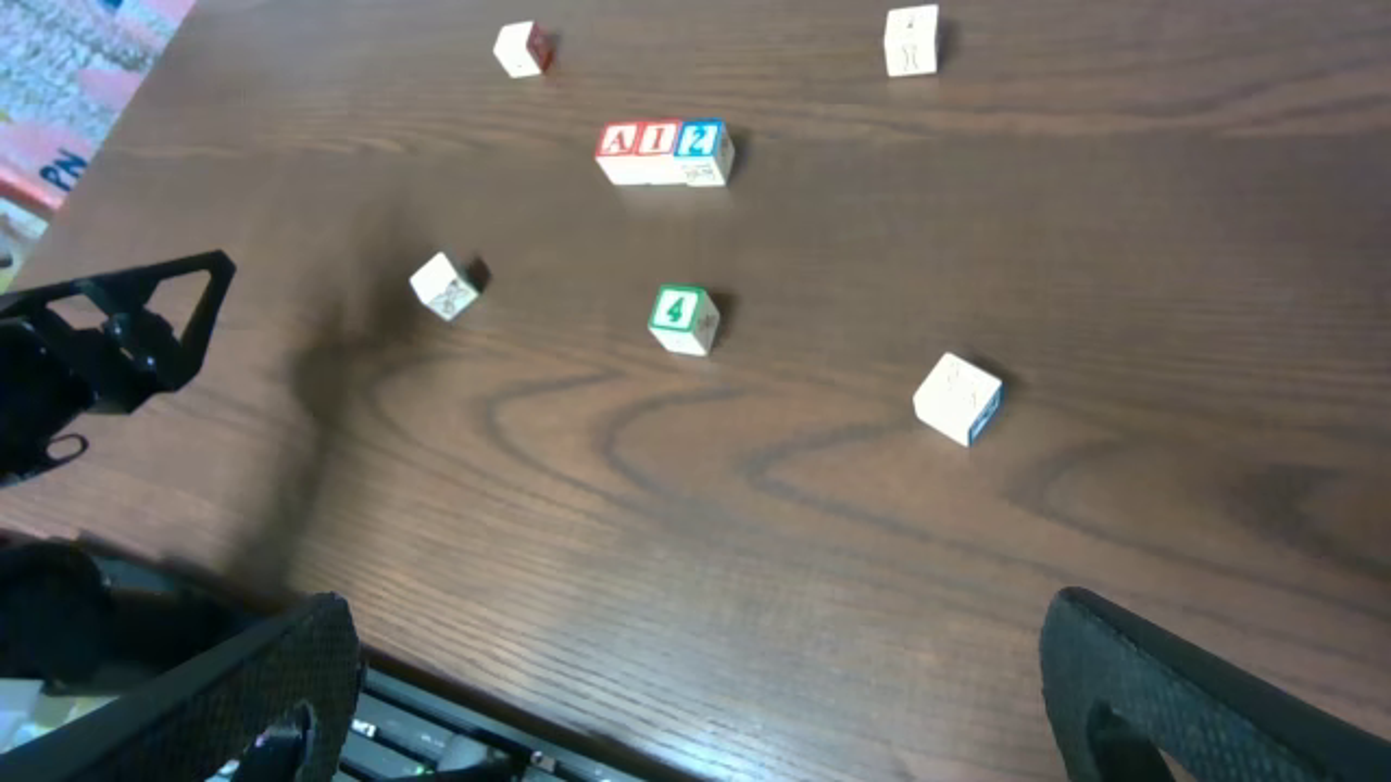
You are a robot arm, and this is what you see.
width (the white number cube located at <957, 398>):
3 cm
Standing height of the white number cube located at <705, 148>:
3 cm
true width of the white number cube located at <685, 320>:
4 cm
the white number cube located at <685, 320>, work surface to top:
3 cm
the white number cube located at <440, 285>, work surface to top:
3 cm
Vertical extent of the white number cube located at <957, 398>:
3 cm
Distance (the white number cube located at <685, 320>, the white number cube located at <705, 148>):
12 cm
